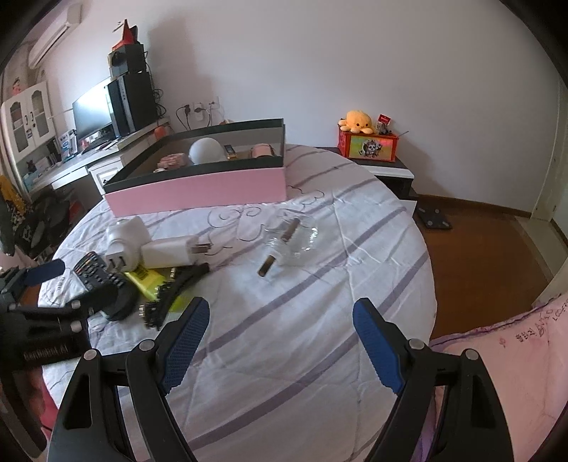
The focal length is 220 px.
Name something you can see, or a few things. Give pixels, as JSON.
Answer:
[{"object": "monitor", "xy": [92, 110]}, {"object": "remote", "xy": [96, 281]}]

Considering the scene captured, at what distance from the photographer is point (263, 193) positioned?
0.26 metres

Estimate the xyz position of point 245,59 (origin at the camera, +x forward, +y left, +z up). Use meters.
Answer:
(0.908, 0.195, 1.048)

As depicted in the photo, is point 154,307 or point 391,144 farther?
point 391,144

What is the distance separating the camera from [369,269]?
175 mm

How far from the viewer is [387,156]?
3.498ft

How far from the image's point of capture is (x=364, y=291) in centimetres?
16.1

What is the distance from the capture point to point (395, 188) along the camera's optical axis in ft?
3.42

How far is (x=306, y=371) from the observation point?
120mm

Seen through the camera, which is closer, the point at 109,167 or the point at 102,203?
the point at 102,203

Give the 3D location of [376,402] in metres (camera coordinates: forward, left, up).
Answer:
(0.098, -0.059, -0.098)

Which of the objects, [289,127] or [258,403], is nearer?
[258,403]

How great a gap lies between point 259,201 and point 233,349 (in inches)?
7.05

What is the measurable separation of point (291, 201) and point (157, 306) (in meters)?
0.19

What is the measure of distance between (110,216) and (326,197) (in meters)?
0.34

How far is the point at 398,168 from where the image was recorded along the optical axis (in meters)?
1.02

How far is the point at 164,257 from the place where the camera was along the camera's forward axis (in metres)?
0.18

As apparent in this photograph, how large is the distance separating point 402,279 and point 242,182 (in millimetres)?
198
